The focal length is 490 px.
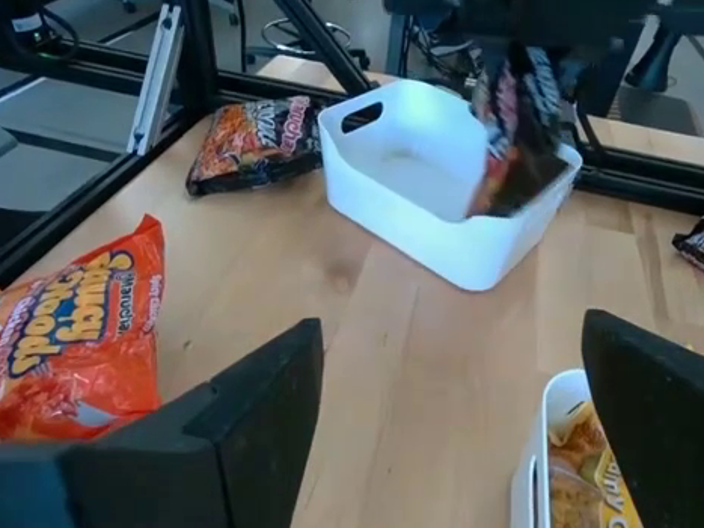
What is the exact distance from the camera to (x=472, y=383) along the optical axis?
1.038ft

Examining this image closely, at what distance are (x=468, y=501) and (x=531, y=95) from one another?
0.23 m

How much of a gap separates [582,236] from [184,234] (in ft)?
1.16

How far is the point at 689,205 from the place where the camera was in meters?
0.46

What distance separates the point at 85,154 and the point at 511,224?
5.852 ft

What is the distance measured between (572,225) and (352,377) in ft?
0.89

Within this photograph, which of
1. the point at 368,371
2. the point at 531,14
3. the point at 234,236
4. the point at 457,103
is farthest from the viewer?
the point at 457,103

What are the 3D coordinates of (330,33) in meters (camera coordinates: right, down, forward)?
(-0.020, -0.226, 0.477)

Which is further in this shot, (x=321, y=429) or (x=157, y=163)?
(x=157, y=163)

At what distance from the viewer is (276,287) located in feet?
1.23

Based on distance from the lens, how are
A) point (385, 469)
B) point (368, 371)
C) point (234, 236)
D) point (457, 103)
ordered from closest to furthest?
point (385, 469), point (368, 371), point (234, 236), point (457, 103)

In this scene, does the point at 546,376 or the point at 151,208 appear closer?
the point at 546,376

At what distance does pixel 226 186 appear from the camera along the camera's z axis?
45.3cm

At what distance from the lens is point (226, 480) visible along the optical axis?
62 mm

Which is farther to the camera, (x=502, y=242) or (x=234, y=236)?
(x=234, y=236)

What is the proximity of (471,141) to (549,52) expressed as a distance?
0.658ft

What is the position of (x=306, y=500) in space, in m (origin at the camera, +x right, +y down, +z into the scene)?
(-0.023, 0.125, 0.261)

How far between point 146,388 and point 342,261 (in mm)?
190

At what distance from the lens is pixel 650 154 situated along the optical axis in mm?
555

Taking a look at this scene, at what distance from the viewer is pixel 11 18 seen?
1.903 feet

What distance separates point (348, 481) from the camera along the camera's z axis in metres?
0.27

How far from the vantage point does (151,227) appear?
307 millimetres

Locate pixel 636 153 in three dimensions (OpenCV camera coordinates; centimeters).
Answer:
(32.2, -12.5, 51.7)
